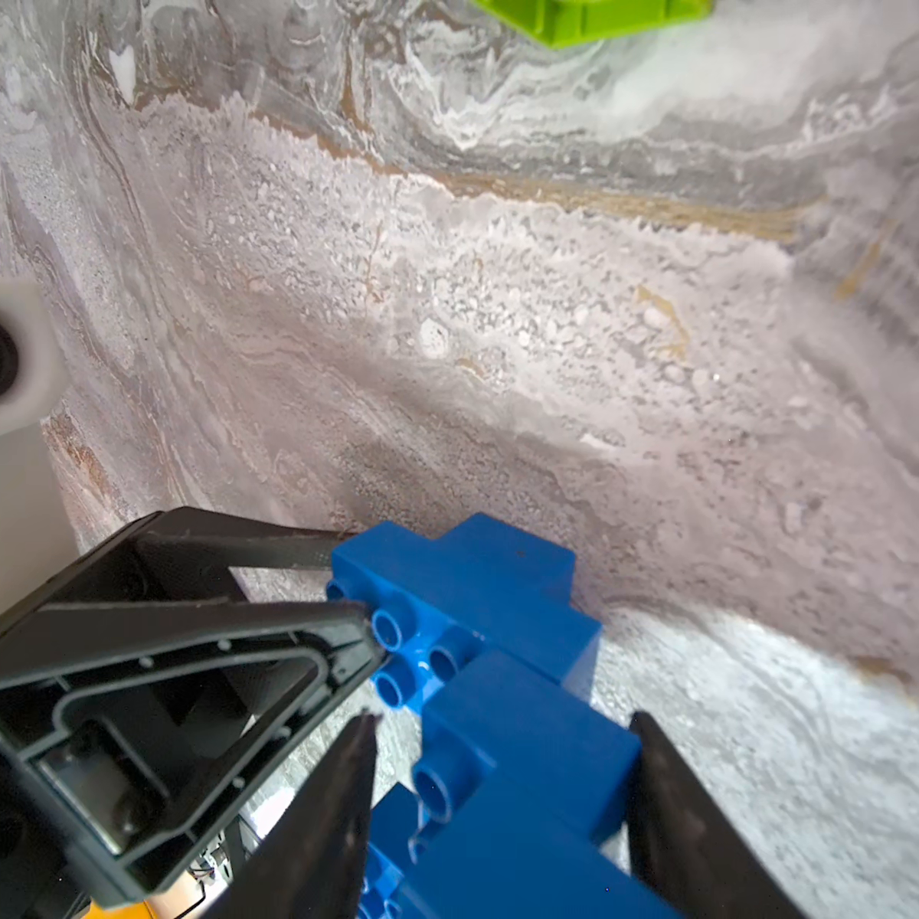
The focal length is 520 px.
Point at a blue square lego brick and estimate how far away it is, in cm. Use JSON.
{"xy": [503, 725], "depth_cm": 8.4}
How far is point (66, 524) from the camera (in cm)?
15.4
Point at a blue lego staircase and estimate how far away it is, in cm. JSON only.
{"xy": [483, 844], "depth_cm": 6.8}
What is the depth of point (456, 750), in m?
0.083
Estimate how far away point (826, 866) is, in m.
0.113
